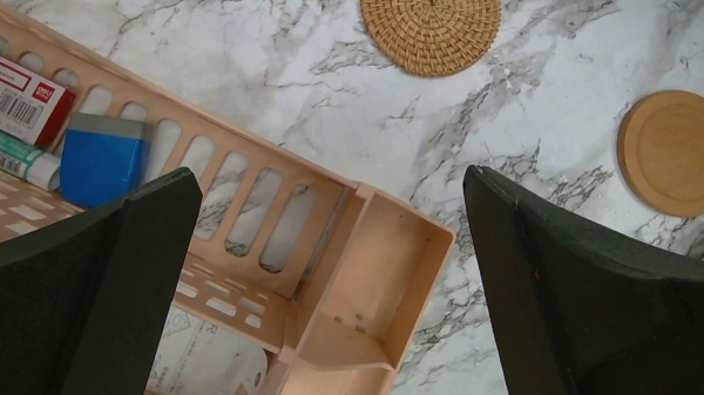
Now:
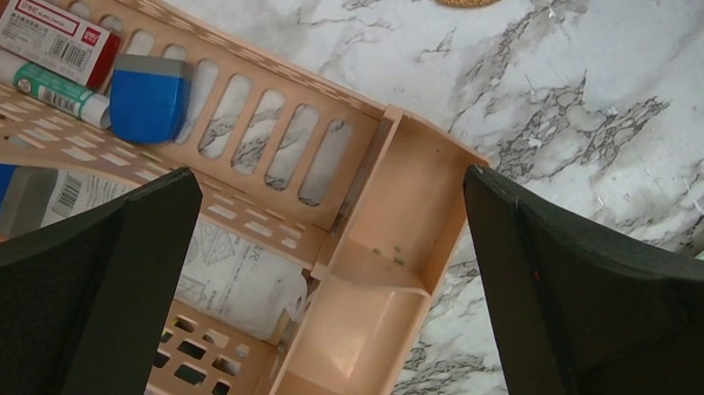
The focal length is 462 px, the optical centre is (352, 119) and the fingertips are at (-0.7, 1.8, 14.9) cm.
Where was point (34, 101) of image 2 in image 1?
out of view
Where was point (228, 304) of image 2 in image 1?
[180, 381]
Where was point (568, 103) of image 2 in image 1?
[523, 171]
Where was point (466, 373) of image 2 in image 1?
out of view
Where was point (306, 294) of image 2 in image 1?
[266, 370]
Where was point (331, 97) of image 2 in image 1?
[296, 162]
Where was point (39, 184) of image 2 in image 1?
out of view
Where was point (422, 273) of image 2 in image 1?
[385, 342]
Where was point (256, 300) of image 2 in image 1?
[211, 376]
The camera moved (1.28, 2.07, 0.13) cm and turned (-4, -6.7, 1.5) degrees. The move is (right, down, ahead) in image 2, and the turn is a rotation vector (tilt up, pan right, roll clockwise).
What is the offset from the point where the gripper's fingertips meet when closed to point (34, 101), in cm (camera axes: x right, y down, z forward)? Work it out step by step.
Same point in image 1: out of view, so can't triangulate
Estimated depth ≈ 27.9 cm
Right of the camera ≈ -19.5 cm
Down from the camera ≈ -1.1 cm
Offset = (right, down, depth) - fingertips = (-19.5, -1.1, 27.9) - (-0.7, 1.8, 14.9) = (-18.8, -2.9, 13.0) cm
Between the fingers? no
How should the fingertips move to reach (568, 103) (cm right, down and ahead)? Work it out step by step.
Same point in image 1: (523, 171)
Lens distortion: small
Without the rotation = (523, 171) rotated by (4, 6.7, -1.5) degrees = (587, 135)
Disparity in y = 135 - 103 = 32 px
Pixels from centre = 135 - 119 = 16 px
Depth = (focal length · move down - pixels from centre · move ahead) / disparity = (462 · 2.07 - 16 · 0.13) / 32 = (956.34 - 2.08) / 32 = 954.26 / 32 = 29.8 cm
Right of the camera = (x - centre x) · depth / focal length = (568 - 352) · 29.8 / 462 = 13.9 cm
Down from the camera = (y - centre y) · depth / focal length = (103 - 119) · 29.8 / 462 = -1.0 cm
Offset = (right, down, depth) - fingertips = (13.9, -1.0, 29.8) - (-0.7, 1.8, 14.9) = (14.6, -2.8, 14.9) cm
Between the fingers? no
